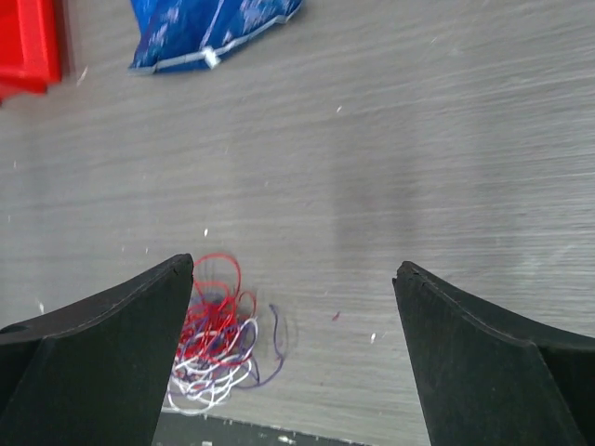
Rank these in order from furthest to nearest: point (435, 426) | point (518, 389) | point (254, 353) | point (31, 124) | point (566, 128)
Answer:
point (31, 124) → point (254, 353) → point (566, 128) → point (435, 426) → point (518, 389)

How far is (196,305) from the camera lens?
367 millimetres

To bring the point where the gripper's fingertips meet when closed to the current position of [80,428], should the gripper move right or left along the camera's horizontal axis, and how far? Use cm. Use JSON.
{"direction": "left", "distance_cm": 4.4}

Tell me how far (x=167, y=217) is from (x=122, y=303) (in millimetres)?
297

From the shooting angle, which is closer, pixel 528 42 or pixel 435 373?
pixel 435 373

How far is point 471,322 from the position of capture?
84 mm

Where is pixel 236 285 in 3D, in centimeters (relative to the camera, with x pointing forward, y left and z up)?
(35.0, 6.0, -6.1)

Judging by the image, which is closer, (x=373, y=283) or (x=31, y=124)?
(x=373, y=283)

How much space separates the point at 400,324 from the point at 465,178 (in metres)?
0.126

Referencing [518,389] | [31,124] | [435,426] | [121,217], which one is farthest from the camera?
[31,124]

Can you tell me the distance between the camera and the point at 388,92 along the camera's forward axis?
0.945 ft

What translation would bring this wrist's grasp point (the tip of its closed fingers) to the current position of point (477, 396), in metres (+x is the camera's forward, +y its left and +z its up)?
(-0.068, -0.043, -0.021)

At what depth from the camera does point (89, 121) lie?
16.11 inches

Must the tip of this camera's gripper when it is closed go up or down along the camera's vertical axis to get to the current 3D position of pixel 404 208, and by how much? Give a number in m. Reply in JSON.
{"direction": "up", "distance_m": 0.029}

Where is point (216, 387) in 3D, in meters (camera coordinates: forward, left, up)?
(0.367, 0.084, -0.167)

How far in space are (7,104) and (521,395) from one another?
0.598m

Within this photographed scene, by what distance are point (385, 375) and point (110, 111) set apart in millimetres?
387

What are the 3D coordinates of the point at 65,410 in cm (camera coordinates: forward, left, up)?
(7.1, 4.6, -3.7)

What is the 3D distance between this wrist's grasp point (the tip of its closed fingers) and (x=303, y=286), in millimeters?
180

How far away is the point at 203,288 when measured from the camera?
36.5 centimetres

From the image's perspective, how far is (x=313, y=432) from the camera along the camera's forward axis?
330mm

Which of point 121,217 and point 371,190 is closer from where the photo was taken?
point 371,190

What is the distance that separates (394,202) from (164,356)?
21.8 cm

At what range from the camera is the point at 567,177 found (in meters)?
0.248

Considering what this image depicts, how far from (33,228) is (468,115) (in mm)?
507

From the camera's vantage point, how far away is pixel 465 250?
27.4 cm

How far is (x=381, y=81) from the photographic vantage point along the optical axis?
0.289 m
